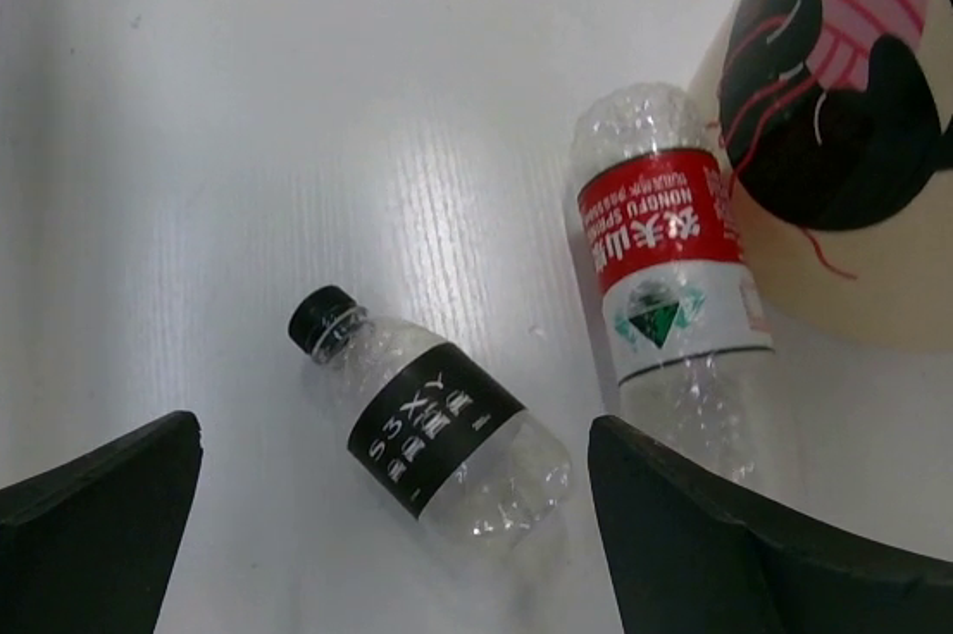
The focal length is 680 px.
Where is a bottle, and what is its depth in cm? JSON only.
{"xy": [686, 329], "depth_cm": 25.6}
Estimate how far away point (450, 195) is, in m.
0.345
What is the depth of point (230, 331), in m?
0.329
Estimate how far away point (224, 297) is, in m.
0.335
